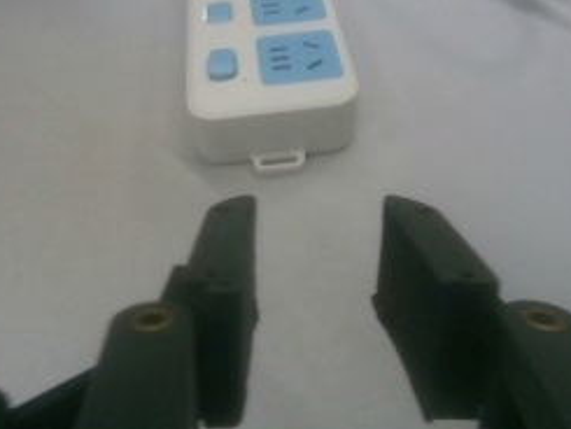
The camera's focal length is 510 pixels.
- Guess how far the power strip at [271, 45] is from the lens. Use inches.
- 8.8 in
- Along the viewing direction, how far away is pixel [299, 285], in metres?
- 0.188 m
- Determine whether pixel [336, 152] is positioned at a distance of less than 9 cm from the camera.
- nope
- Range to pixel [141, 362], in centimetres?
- 6.2 cm
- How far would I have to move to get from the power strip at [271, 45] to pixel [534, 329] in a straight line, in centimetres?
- 18.3 cm
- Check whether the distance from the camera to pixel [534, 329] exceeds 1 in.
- yep
